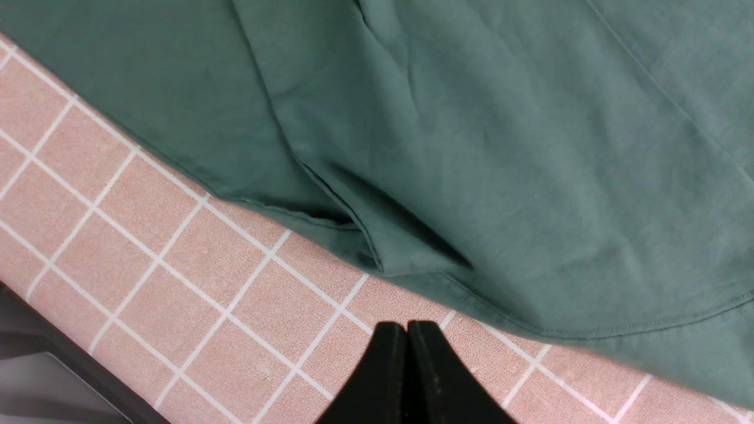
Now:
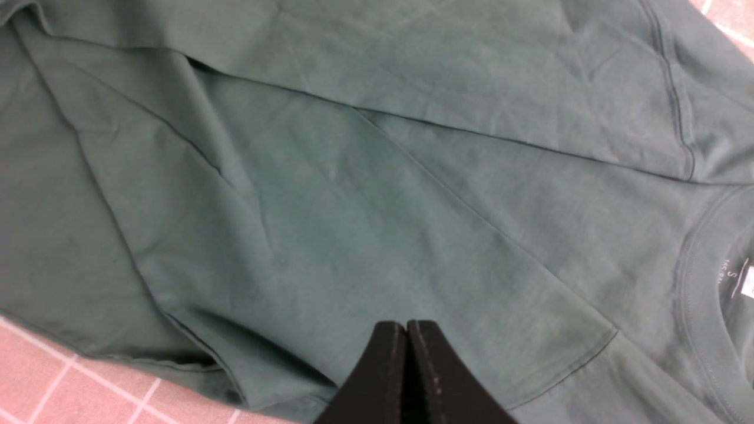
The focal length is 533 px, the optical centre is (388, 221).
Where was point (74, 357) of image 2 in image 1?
[206, 196]
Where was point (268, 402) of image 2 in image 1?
[402, 270]
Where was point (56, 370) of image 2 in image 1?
[188, 207]
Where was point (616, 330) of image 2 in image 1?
out of view
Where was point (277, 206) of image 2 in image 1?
[430, 60]
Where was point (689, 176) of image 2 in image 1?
out of view
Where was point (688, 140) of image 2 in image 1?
out of view
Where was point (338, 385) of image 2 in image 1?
[475, 267]
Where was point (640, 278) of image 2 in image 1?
out of view
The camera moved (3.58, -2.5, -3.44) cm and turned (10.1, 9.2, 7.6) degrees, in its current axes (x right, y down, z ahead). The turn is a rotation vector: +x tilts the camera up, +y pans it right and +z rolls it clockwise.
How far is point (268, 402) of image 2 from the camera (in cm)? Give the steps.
In image 1: (402, 270)
Lens distortion: small
Corrected for the turn = (402, 270) rotated by (-10.1, -9.2, -7.6) degrees = (328, 371)
Disparity in x = 328 - 268 = 60 px
Pixels from centre = 328 - 388 = -60 px
Depth = (focal length * move right - pixels from centre * move ahead) / disparity = (533 * 3.58 - (-60) * (-3.44)) / 60 = (1908.14 - 206.4) / 60 = 1701.74 / 60 = 28.4 cm
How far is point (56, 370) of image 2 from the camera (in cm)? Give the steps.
In image 1: (188, 207)
Lens distortion: small
Corrected for the turn = (188, 207) rotated by (-10.1, -9.2, -7.6) degrees = (85, 340)
Disparity in y = 340 - 370 = -30 px
Pixels from centre = 340 - 221 = 119 px
Depth = (focal length * move down - pixels from centre * move ahead) / disparity = (533 * (-2.5) - 119 * (-3.44)) / (-30) = (-1332.5 - (-409.36)) / (-30) = -923.14 / (-30) = 30.8 cm
